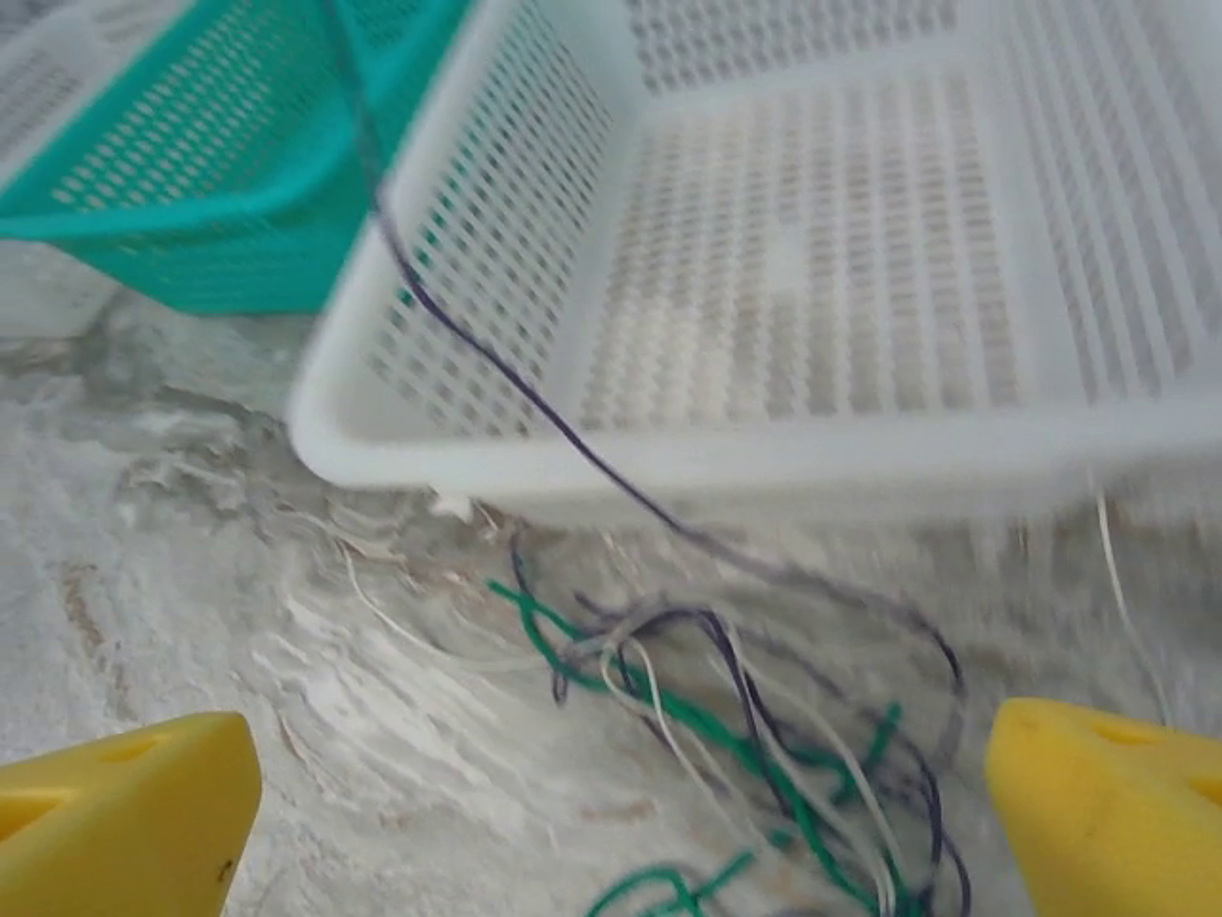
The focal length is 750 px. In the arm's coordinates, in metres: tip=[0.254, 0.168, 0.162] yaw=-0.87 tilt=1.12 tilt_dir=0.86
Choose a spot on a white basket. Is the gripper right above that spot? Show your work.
White basket: at (917, 459)
Going straight down, the gripper lands at: (795, 893)
Gap right in the image ≈ 0.051 m
Gap up in the image ≈ 0.062 m
Image right, in the arm's axes = (cos(yaw), sin(yaw)) = (cos(-0.87), sin(-0.87)) = (0.645, -0.764)
Image up, in the arm's axes = (-sin(yaw), cos(yaw)) = (0.764, 0.645)
Move = gap right × image right + gap up × image up = 0.051 × (0.645, -0.764) + 0.062 × (0.764, 0.645) = (0.080, 0.001) m
New position = tip + move = (0.254, 0.168) + (0.080, 0.001) = (0.334, 0.169) m
Distance to move = √(0.080² + 0.001²) = 0.080 m
Lined up (within 0.02 m)? 0.080 ≥ 0.02, so no
